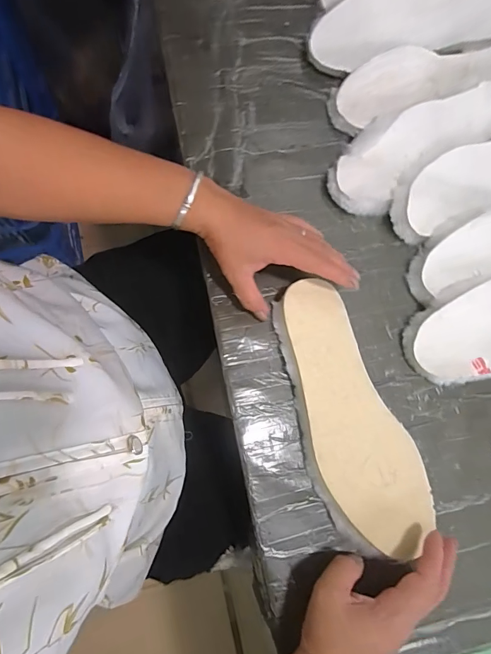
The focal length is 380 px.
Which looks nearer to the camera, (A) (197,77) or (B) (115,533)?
(B) (115,533)

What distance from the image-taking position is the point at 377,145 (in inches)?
17.81

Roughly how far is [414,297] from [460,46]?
1.076 feet

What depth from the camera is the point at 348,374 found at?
386 mm

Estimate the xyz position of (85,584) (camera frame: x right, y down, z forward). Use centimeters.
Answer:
(-9.4, 15.0, 21.0)

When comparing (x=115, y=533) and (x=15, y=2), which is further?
(x=15, y=2)

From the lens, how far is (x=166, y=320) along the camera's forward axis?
51.1 cm

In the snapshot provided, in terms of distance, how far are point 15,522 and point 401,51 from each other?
0.59m

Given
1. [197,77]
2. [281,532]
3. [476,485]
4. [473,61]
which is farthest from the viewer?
[473,61]

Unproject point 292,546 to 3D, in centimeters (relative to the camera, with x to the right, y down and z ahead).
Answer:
(4.0, 20.6, 36.2)

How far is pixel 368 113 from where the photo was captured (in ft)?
1.56

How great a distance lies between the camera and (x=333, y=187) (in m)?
0.44

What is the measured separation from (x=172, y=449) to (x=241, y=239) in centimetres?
21.4

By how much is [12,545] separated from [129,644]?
0.64m

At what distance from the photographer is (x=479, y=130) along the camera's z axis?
0.49m

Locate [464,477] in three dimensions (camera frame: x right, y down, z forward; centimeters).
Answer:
(21.4, 15.3, 41.0)

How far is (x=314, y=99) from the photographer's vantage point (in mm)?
475

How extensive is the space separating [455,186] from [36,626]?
0.54 metres

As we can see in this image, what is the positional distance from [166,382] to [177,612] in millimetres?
558

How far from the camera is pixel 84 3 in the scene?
79.2 cm

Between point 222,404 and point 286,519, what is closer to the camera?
point 286,519

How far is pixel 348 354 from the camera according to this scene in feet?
1.29

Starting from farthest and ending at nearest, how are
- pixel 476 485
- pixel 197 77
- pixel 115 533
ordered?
1. pixel 197 77
2. pixel 476 485
3. pixel 115 533
